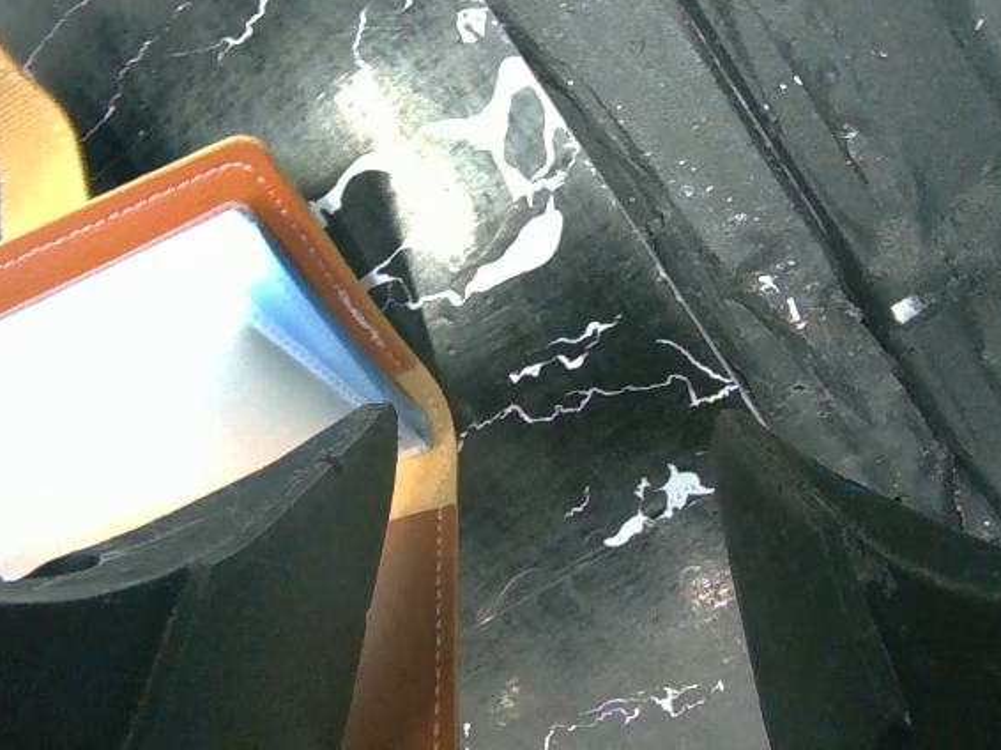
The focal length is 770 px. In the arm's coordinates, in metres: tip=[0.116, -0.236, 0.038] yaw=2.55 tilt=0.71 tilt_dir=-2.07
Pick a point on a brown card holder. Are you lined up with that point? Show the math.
Brown card holder: at (68, 232)
Spot straight below the gripper: (559, 396)
Gap right in the picture ~ -0.084 m
Gap up in the picture ~ 0.037 m
Picture right, in the arm's axes = (cos(yaw), sin(yaw)) = (cos(2.55), sin(2.55)) = (-0.830, 0.558)
Picture up, in the arm's axes = (-sin(yaw), cos(yaw)) = (-0.558, -0.830)
Move = gap right * picture right + gap up * picture up = -0.084 * (-0.830, 0.558) + 0.037 * (-0.558, -0.830) = (0.049, -0.078) m
Goal = tip + move = (0.116, -0.236) + (0.049, -0.078) = (0.165, -0.314) m
Length of the move = sqrt(0.049**2 + (-0.078)**2) = 0.092 m
Lined up (within 0.02 m)? 0.092 >= 0.02, so no
